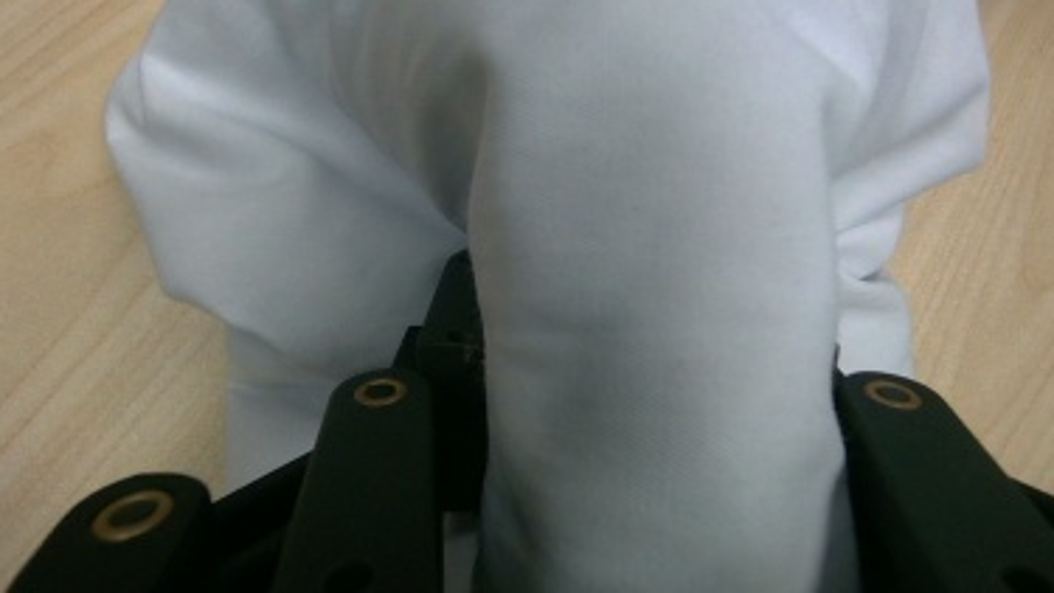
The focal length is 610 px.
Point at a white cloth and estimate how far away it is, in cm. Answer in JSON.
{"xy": [647, 105], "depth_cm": 6.0}
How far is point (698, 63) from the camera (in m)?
0.060
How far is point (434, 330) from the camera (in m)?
0.084
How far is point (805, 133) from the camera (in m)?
0.061
